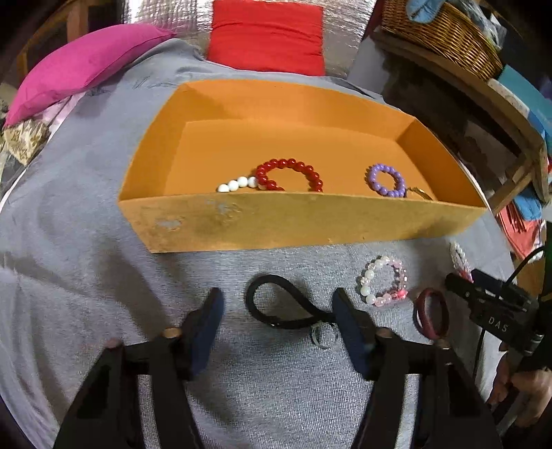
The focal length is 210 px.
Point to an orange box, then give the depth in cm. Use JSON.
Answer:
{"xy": [304, 221], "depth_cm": 13.3}

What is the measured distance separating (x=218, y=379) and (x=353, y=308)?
9.2cm

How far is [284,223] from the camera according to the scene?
133mm

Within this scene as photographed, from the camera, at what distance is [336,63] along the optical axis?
25.99 inches

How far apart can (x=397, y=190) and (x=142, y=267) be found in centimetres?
26.5

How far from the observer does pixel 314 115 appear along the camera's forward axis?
0.841 feet

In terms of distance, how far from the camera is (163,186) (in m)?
0.171

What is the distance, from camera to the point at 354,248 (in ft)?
0.557

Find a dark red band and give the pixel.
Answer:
[431, 314]

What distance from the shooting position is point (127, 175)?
10.2cm

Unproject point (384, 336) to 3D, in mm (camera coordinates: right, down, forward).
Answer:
(45, 41, 73)

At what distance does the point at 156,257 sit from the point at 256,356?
0.102 meters

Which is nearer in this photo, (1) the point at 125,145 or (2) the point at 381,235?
(2) the point at 381,235

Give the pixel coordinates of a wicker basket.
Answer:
(441, 31)

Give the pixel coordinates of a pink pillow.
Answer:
[82, 65]

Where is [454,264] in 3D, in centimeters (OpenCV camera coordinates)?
(21.4, 3.2, 18.5)

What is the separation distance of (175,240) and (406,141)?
37.3cm

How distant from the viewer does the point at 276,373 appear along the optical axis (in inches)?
4.50

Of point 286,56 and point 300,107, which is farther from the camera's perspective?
point 286,56

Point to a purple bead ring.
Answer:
[386,180]

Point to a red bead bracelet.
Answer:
(289, 172)

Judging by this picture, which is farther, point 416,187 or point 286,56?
point 286,56

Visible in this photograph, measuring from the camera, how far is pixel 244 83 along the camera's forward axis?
0.205m
